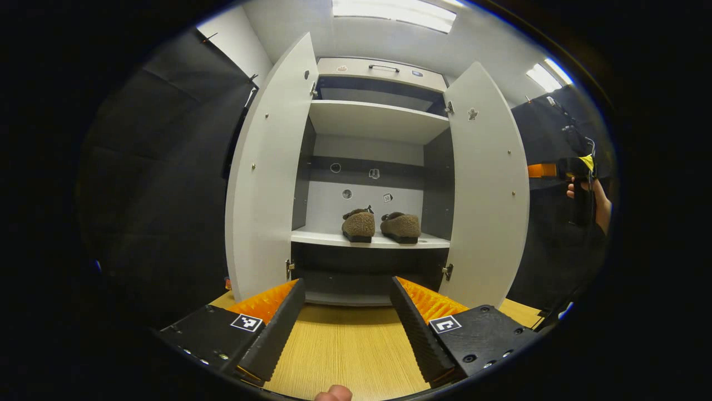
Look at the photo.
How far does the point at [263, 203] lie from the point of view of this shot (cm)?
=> 28.9 cm
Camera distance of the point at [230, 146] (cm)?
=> 21.6 cm
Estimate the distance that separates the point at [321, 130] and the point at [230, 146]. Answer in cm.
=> 54.6 cm
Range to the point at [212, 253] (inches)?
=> 27.2 in
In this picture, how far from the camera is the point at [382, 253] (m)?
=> 0.704 m
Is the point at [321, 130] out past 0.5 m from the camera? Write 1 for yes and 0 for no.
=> 1
